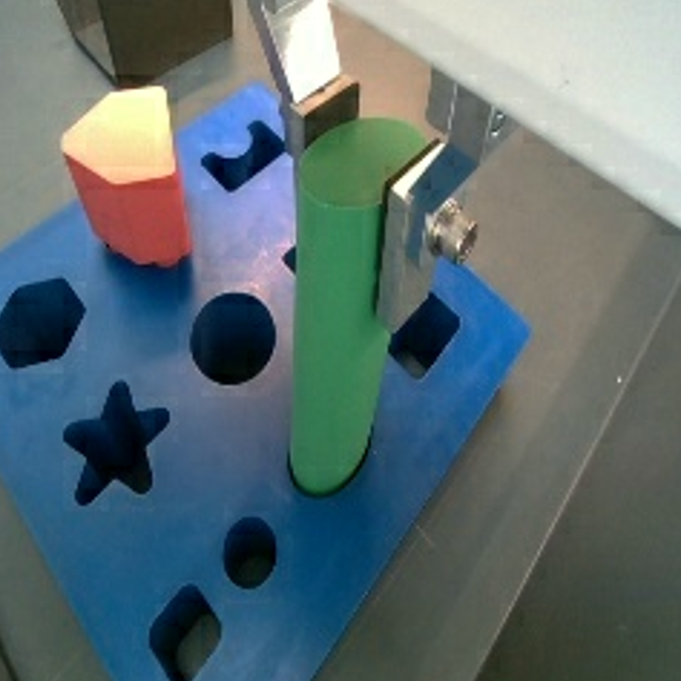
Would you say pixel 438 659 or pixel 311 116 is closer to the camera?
pixel 311 116

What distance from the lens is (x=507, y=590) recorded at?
23.5 centimetres

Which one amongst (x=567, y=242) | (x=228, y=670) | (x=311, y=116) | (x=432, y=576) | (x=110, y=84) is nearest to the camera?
(x=311, y=116)

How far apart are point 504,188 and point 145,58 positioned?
320mm

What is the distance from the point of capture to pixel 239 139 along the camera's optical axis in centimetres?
29.5

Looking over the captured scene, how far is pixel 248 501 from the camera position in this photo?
0.637 ft

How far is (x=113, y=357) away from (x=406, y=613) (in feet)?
0.574

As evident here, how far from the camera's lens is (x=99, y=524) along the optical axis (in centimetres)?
18.2

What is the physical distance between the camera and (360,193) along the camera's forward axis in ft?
0.376

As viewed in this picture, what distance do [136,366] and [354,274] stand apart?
0.461 ft

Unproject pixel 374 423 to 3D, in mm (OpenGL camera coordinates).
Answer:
(16, -30, -217)

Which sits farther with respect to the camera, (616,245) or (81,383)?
(616,245)

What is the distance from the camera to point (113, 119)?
8.45 inches

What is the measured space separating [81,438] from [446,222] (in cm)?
18.5

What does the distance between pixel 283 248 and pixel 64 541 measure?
0.151 m

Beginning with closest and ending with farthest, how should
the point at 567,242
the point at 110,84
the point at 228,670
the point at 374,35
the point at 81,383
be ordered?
the point at 228,670, the point at 81,383, the point at 567,242, the point at 110,84, the point at 374,35

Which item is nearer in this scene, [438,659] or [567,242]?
[438,659]

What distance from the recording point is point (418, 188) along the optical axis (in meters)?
0.106

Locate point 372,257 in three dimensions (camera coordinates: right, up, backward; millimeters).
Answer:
(8, 17, -122)

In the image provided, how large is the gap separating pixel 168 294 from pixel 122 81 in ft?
0.760

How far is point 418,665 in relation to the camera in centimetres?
21.7

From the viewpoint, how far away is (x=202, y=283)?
241mm

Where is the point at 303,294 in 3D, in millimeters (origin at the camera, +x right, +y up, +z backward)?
(-12, 11, -139)
